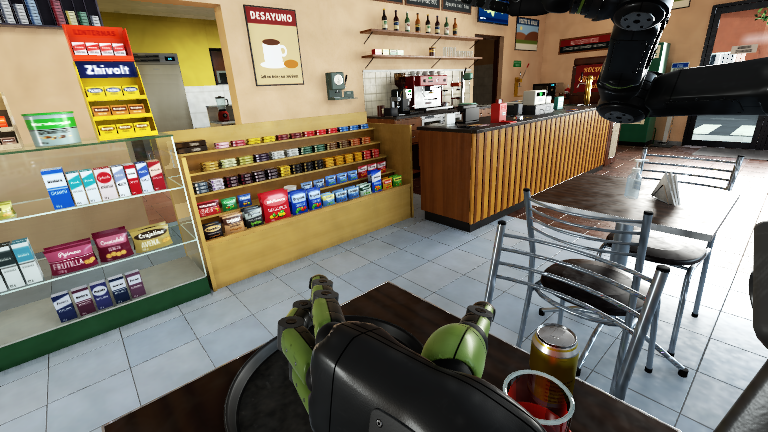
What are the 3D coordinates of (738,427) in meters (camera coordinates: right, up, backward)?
(0.072, -0.043, -0.072)

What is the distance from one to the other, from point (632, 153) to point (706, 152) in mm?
1058

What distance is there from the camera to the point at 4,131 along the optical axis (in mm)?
1727

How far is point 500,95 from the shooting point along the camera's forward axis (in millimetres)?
7132

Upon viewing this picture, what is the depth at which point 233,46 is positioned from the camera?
370.9cm

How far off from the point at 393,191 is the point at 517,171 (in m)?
1.239

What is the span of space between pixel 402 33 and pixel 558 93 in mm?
4408

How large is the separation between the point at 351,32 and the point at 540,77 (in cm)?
527.3

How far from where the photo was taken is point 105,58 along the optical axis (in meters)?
1.954

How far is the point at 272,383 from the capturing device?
24.63 inches

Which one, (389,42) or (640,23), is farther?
(389,42)

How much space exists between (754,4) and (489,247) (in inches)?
254.40

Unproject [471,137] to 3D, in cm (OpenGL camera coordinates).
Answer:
(71.5, 64.1, -289.4)

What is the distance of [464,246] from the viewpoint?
290.3 centimetres

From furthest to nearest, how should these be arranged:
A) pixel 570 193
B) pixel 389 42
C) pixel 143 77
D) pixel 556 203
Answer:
pixel 143 77 > pixel 389 42 > pixel 570 193 > pixel 556 203

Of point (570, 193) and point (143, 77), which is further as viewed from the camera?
point (143, 77)

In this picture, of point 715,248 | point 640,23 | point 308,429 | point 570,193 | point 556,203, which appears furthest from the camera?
point 715,248

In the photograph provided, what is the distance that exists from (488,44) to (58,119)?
892.1 cm

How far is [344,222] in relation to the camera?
306.4 cm

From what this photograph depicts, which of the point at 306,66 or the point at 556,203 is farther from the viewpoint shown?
the point at 306,66

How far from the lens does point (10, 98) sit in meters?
2.752

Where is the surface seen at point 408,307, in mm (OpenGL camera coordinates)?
(57, -214, -829)

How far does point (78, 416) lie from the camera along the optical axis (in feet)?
4.953
